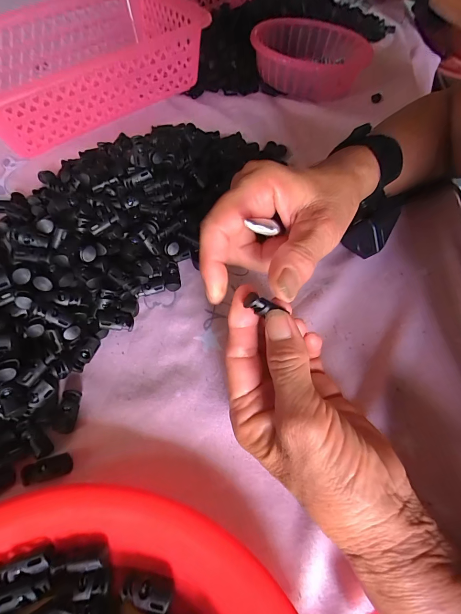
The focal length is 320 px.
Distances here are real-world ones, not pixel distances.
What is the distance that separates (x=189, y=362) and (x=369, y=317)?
156 millimetres

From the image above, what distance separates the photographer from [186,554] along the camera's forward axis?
168 millimetres

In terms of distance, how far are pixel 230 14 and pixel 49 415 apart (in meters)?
0.641

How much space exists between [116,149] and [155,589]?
35.1 centimetres

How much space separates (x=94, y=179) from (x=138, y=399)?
0.648 feet

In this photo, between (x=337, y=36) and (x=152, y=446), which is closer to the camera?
(x=152, y=446)

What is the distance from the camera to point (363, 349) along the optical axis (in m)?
0.252

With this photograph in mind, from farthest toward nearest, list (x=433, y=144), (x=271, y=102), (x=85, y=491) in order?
1. (x=271, y=102)
2. (x=433, y=144)
3. (x=85, y=491)

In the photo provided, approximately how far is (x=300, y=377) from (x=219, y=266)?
0.256 ft

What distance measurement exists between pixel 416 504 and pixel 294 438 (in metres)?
0.076

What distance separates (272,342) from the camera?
0.588 feet

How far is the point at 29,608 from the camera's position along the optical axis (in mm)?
160

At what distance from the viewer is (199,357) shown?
247mm

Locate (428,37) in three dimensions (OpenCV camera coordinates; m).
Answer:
(0.350, -0.478, 0.559)

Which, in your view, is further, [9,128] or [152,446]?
[9,128]

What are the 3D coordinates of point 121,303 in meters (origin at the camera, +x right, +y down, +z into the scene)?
(-0.090, -0.003, 0.260)

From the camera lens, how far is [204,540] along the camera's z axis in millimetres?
168

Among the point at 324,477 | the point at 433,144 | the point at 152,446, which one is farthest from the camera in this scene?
the point at 433,144

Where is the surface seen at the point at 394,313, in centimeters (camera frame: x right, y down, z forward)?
(14.1, 0.6, 27.1)

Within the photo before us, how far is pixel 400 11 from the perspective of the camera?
0.639 meters

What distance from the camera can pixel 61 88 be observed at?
33.1 centimetres

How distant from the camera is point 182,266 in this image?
0.292 m

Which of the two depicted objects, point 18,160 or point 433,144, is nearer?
point 433,144
